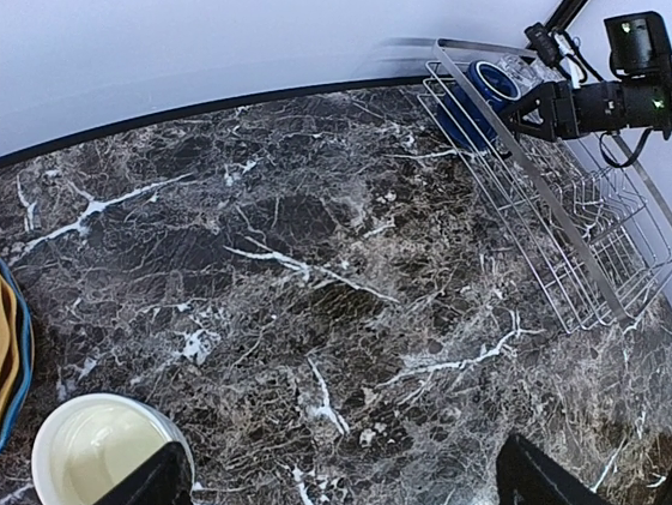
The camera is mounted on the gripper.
Between pixel (312,502) and pixel (153,59), what's closest to the camera?
Answer: pixel (312,502)
Work out how far pixel (199,175) is from the camera's viewpoint.
Answer: 389 mm
How far back from the lens is pixel (459,131)?
Answer: 496 mm
Give me the range from the camera to pixel (466,499).
Answer: 315 mm
Can you see whether pixel (460,486) or pixel (503,127) is farther from the camera?
Answer: pixel (503,127)
need distance pixel (460,486) to pixel (503,127)
Answer: 361 mm
Straight-line distance, pixel (312,502) to pixel (199,175)?
Answer: 314 mm
